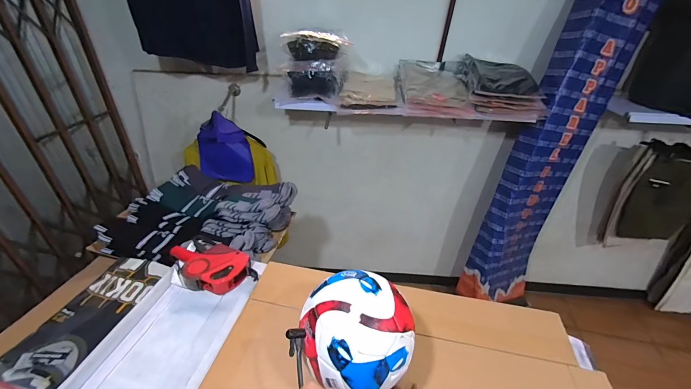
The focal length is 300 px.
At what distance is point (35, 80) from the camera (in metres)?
1.418

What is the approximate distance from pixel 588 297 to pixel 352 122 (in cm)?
184.0

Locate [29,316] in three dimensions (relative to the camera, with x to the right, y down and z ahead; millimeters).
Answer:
(-874, 337, 828)

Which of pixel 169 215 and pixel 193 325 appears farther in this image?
pixel 169 215

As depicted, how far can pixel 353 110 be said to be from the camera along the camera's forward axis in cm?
130.7

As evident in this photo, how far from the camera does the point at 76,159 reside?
163.0cm

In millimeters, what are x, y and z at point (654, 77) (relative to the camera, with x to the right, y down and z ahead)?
(1382, -523, 1338)

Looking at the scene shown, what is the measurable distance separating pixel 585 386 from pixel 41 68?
232.7cm

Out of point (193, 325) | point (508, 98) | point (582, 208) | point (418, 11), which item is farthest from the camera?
point (582, 208)

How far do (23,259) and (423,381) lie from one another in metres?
1.929

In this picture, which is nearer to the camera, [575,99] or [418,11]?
[575,99]

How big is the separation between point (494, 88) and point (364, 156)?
740 mm

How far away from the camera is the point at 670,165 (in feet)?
4.299

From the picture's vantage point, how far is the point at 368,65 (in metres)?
1.630

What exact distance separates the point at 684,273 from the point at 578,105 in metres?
1.222

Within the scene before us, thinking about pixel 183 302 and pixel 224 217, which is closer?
pixel 183 302

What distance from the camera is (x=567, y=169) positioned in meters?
1.507

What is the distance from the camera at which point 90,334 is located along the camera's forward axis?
74.3 centimetres

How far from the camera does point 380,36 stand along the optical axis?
5.080ft

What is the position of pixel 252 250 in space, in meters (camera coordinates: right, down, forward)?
(-0.306, 0.182, 0.983)

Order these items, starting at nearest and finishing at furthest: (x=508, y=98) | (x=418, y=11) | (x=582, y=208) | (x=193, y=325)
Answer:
(x=193, y=325) → (x=508, y=98) → (x=418, y=11) → (x=582, y=208)

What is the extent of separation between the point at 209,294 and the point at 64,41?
5.439 feet

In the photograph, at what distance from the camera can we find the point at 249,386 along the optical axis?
58.6 centimetres
